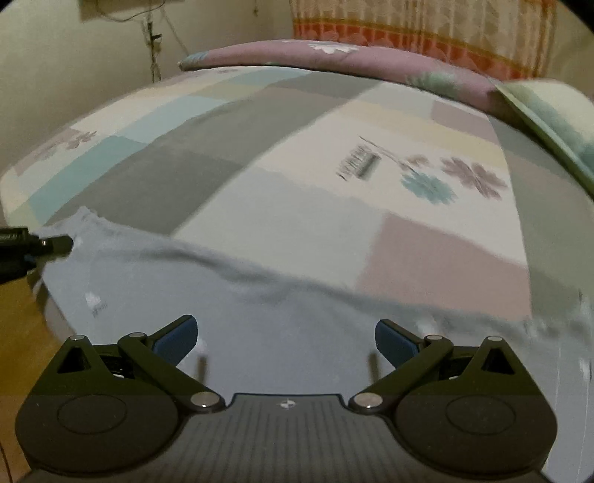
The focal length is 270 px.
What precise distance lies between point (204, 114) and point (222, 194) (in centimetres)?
30.9

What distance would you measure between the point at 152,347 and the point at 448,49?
252.1 cm

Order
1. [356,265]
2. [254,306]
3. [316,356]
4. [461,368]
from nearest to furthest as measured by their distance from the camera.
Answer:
[461,368], [316,356], [254,306], [356,265]

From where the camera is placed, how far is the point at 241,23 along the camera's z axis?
167.6cm

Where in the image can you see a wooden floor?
(22,327)

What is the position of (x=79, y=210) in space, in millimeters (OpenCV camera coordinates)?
(-281, -61, 293)

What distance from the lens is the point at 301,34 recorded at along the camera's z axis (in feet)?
6.33

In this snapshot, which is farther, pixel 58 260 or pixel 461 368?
pixel 58 260

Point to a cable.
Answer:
[153, 48]

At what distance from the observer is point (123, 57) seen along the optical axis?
108.7 centimetres

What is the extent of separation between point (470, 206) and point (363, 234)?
0.16 m

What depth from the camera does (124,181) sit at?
1.092 feet

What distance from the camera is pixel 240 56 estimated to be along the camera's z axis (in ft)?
2.92

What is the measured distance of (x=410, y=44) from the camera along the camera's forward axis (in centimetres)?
156.2

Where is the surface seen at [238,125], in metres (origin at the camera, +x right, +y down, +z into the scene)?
(-0.082, -0.222, 0.429)

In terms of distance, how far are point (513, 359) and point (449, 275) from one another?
16.5cm

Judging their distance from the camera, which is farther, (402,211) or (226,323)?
(402,211)

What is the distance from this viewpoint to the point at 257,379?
15.6cm

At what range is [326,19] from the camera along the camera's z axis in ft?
5.60
